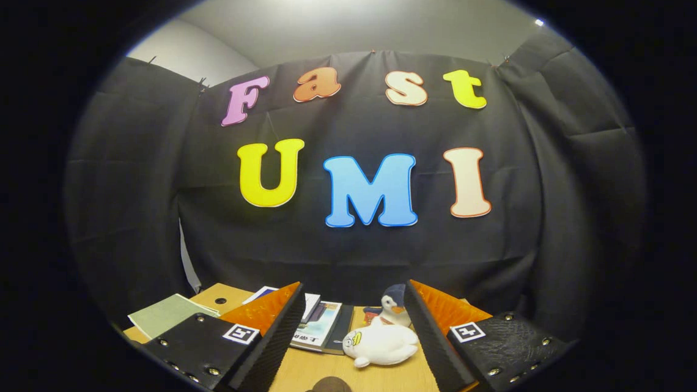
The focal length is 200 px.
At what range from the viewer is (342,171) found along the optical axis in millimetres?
745

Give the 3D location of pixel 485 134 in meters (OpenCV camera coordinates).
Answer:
(0.555, -0.301, 0.647)

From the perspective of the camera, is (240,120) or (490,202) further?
(240,120)

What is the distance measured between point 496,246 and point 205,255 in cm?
138.0

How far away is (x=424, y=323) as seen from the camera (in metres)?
0.086

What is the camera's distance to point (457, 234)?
0.644 m

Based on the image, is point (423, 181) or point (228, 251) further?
point (228, 251)

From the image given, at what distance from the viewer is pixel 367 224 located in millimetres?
720

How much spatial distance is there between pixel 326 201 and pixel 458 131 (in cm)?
61.2

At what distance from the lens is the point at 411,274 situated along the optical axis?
67.3 centimetres

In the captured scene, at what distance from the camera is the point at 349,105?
75.9 cm

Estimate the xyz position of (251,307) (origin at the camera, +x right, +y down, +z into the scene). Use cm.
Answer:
(-6.0, 7.6, 9.2)

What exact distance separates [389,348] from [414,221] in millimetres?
494

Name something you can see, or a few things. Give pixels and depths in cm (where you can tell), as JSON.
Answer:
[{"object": "white plush duck", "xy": [380, 345], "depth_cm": 30.7}, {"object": "small penguin plush", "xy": [395, 305], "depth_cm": 39.5}, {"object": "green booklet", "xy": [168, 314]}, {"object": "wooden table", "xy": [387, 388]}]

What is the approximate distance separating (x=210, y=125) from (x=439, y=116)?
3.883 ft

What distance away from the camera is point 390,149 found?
0.719 metres

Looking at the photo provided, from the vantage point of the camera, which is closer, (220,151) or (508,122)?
(508,122)

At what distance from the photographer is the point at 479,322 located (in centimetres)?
6.1
